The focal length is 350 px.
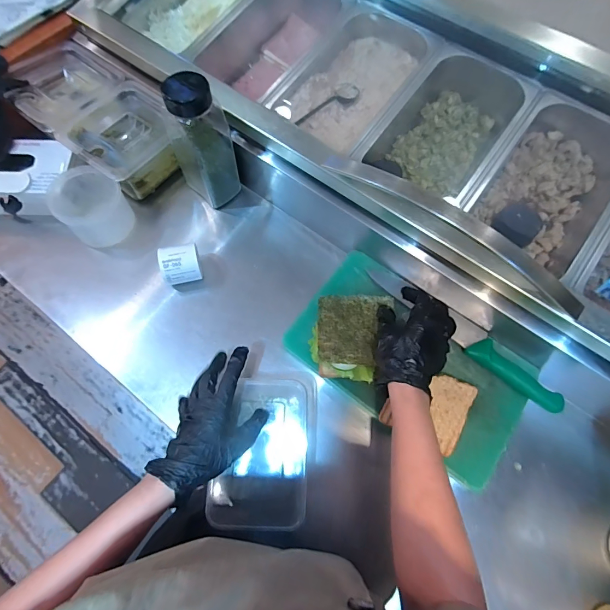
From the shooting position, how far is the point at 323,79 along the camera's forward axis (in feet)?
1.993

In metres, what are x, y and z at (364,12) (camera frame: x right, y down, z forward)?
(0.104, -0.514, 0.611)

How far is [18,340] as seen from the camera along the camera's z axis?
1282 mm

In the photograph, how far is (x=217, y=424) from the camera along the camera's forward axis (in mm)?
389

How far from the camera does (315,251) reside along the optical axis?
0.608 m

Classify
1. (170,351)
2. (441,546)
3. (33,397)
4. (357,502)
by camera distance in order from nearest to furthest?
1. (441,546)
2. (357,502)
3. (170,351)
4. (33,397)

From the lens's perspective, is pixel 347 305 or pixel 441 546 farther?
pixel 347 305

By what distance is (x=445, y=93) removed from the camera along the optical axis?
630 millimetres

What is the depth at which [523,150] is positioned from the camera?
59.1 centimetres

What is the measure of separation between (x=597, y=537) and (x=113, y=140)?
0.960m

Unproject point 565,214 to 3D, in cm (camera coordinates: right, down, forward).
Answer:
(42.5, -14.8, 58.7)

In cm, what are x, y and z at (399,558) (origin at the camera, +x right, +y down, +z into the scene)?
(8.6, 23.1, 32.9)

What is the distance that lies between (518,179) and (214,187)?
0.509 metres

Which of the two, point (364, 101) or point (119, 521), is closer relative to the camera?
point (119, 521)

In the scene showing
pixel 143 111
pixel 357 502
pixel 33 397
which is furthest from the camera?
pixel 33 397

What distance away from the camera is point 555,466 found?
60.9 cm

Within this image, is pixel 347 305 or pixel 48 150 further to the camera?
pixel 48 150

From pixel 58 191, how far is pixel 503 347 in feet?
2.351

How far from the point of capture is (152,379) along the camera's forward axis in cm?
50.9

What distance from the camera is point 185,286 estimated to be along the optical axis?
0.559 meters

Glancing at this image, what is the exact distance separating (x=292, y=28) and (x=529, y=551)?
1.056 m

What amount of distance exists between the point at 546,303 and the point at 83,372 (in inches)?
55.01

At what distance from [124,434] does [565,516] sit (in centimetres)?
115.4
